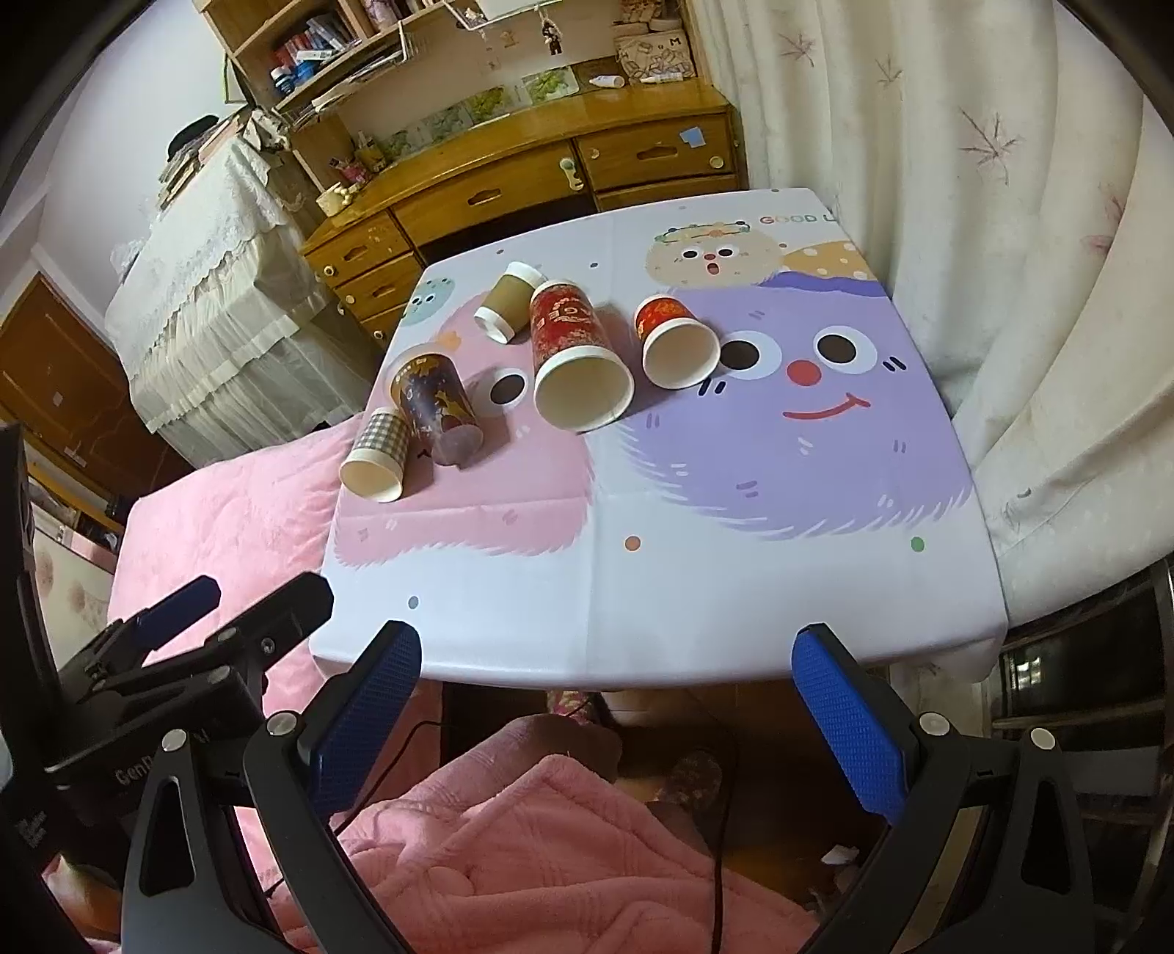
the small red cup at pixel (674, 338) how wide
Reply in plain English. Something like 90 millimeters.
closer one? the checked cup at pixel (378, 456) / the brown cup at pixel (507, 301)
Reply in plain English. Going with the checked cup.
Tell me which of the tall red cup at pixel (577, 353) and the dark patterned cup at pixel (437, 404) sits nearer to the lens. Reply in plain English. the tall red cup
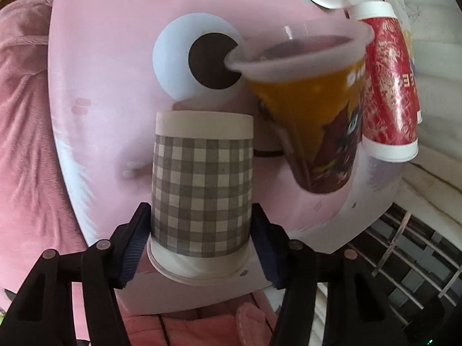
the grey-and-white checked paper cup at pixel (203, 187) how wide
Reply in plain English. Something like 54 millimeters.
